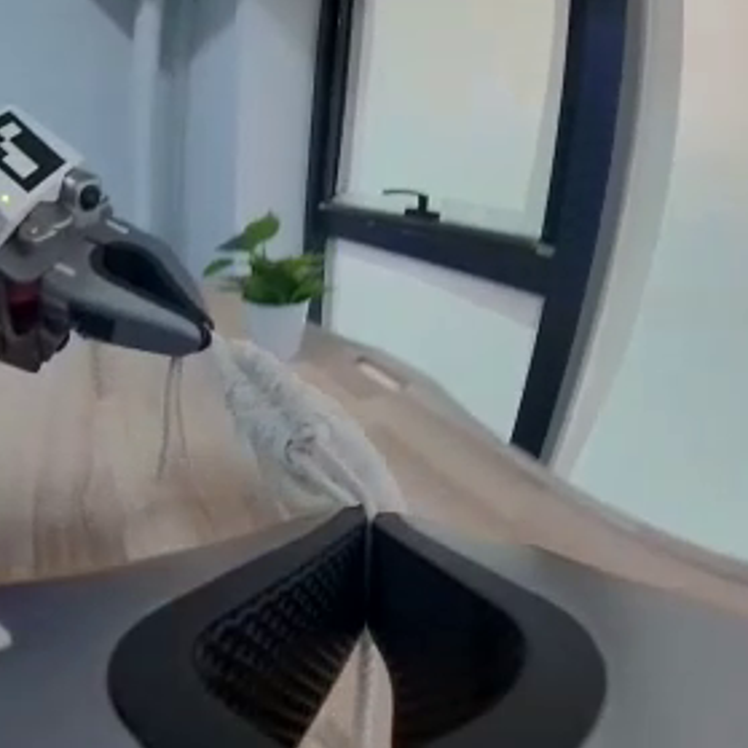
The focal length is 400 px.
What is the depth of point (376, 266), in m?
1.182
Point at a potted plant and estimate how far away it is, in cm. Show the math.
Pixel: (274, 288)
Edges: (225, 244), (307, 317)
Size in the image = √((307 - 225)² + (317 - 244)²) = 110 px
Real size ≈ 17.0 cm
Distance = focal length · real size / size in the image = 400 · 17.0 / 110 = 61.8 cm
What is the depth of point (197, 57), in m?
1.349
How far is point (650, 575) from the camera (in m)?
0.287
